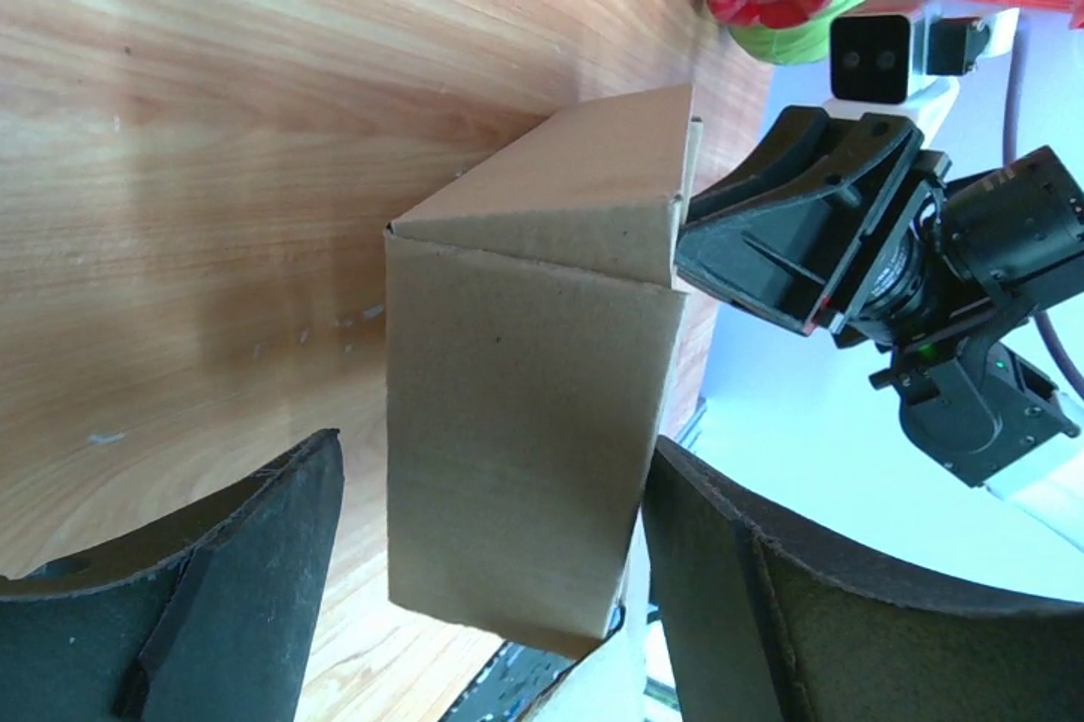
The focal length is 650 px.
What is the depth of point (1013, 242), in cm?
30.3
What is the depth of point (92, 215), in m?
0.11
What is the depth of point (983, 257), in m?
0.31
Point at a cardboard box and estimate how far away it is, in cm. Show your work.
Position in the image: (533, 297)
Opposite edges: (389, 367), (669, 372)
Span in the image = sqrt((669 - 389)^2 + (372 - 367)^2) = 280 px
True span ≈ 5.2 cm
Distance = focal length * true span / span in the image = 650 * 5.2 / 280 = 12.1 cm
